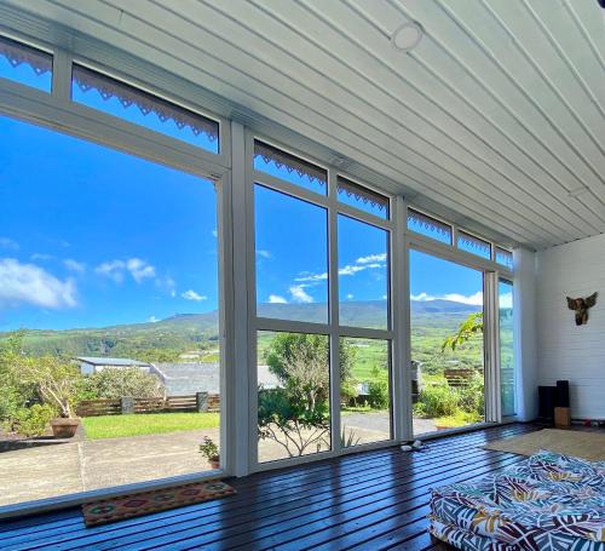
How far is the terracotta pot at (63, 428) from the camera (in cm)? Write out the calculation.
Endpoints: (50, 424), (79, 424)
Actual span ≈ 21.8 cm
Apparent span = 79 − 50 = 29 px
Focal length ≈ 470 px
Distance from the camera = focal length × actual span ÷ apparent span = 470 × 21.8 ÷ 29 = 353.3 cm
